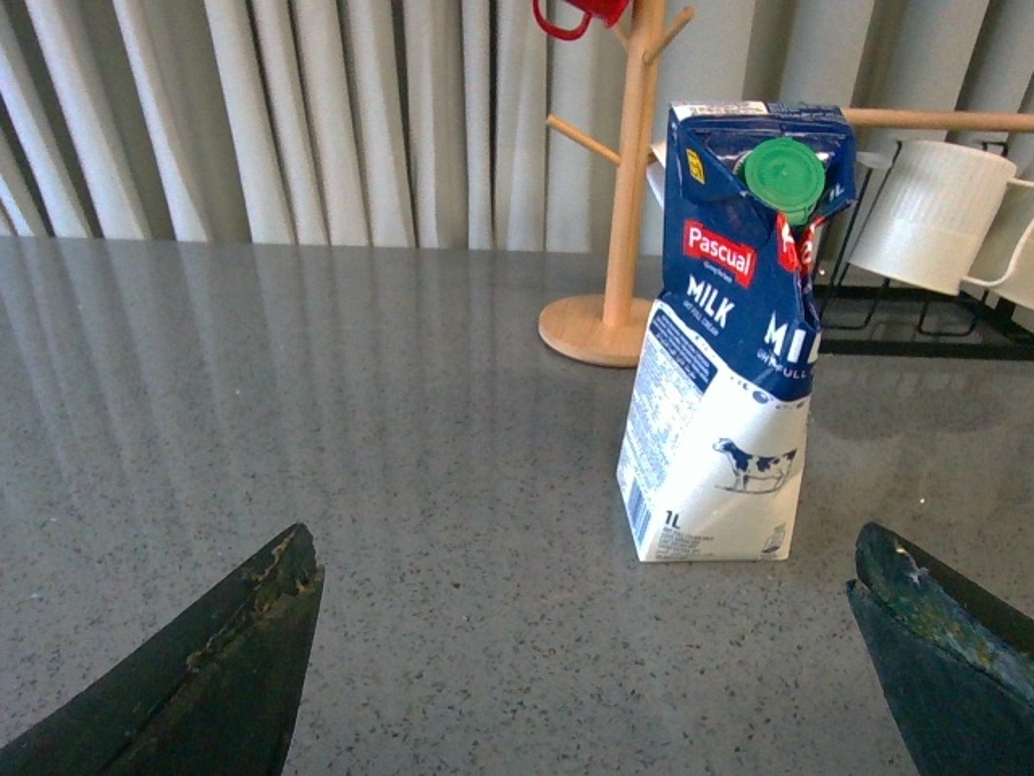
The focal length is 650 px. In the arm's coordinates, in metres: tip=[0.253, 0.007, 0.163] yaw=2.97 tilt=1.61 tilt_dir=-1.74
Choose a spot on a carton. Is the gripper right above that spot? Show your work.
Carton: pixel (716, 429)
Going straight down, the gripper lands: below the image
Gap right in the image: about 0.076 m
Gap up in the image: about 0.149 m
Image right, in the arm's axes = (cos(yaw), sin(yaw)) = (cos(2.97), sin(2.97)) = (-0.985, 0.171)
Image up, in the arm's axes = (-sin(yaw), cos(yaw)) = (-0.171, -0.985)
Move = gap right * image right + gap up * image up = 0.076 * (-0.985, 0.171) + 0.149 * (-0.171, -0.985) = (-0.100, -0.134) m
Target = tip + move = (0.253, 0.007) + (-0.100, -0.134) = (0.153, -0.127) m
Length of the move = sqrt((-0.100)^2 + (-0.134)^2) = 0.167 m
Lined up (within 0.02 m)? 0.167 >= 0.02, so no
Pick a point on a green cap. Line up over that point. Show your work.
Green cap: pixel (784, 173)
Going straight down, the gripper lands: below the image
Gap right in the image: about 0.089 m
Gap up in the image: about 0.169 m
Image right, in the arm's axes = (cos(yaw), sin(yaw)) = (cos(2.97), sin(2.97)) = (-0.985, 0.171)
Image up, in the arm's axes = (-sin(yaw), cos(yaw)) = (-0.171, -0.985)
Move = gap right * image right + gap up * image up = 0.089 * (-0.985, 0.171) + 0.169 * (-0.171, -0.985) = (-0.117, -0.151) m
Target = tip + move = (0.253, 0.007) + (-0.117, -0.151) = (0.136, -0.144) m
Length of the move = sqrt((-0.117)^2 + (-0.151)^2) = 0.191 m
Already lined up (within 0.02 m)? 0.191 >= 0.02, so no
